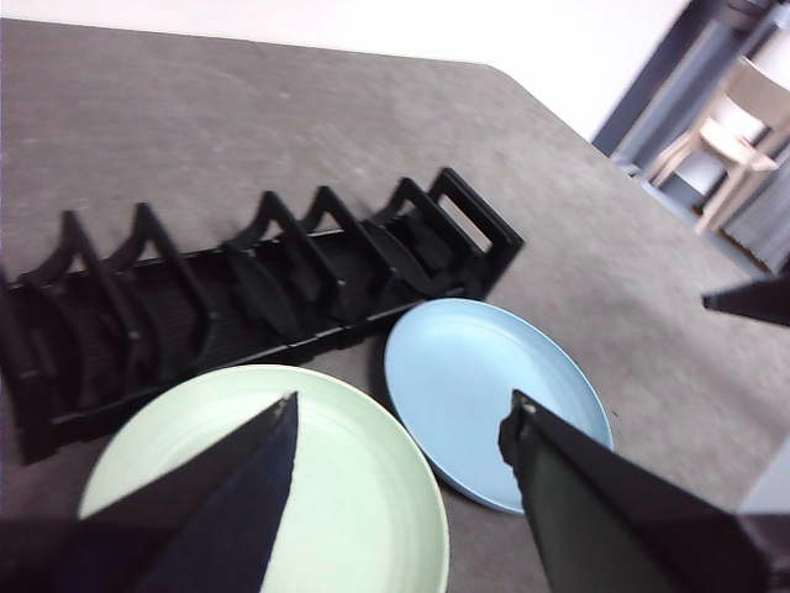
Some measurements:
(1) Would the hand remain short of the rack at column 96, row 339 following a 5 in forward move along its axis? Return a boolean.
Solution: true
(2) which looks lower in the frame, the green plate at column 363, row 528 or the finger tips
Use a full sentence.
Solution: In the frame, the green plate at column 363, row 528 appears lower than the finger tips.
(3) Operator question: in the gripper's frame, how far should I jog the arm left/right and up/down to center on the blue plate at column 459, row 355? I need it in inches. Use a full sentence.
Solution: To center the blue plate at column 459, row 355 on the tool axis, the gripper moves 1.9 in right and 5.9 in down.
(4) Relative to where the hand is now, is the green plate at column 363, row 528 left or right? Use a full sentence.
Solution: To center on the green plate at column 363, row 528, the arm must translate left.
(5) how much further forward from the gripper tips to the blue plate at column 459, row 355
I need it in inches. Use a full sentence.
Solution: Ignoring sideways offset, the blue plate at column 459, row 355 is ahead of the fingertips along the gripper's pointing direction by 13.0 in.
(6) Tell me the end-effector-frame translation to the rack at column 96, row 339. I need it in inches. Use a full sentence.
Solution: In the tool frame, the offset from the fingertips to the rack at column 96, row 339 is 7.6 in left, 3.0 in down and 8.1 in forward.
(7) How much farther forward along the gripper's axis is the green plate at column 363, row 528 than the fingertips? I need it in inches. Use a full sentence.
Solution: The approach-axis offset between the TCP and the green plate at column 363, row 528 is 6.4 in.
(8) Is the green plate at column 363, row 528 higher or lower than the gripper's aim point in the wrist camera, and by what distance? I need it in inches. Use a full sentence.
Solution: In the gripper frame, the vertical correction needed to align with the green plate at column 363, row 528 is 7.3 in down.
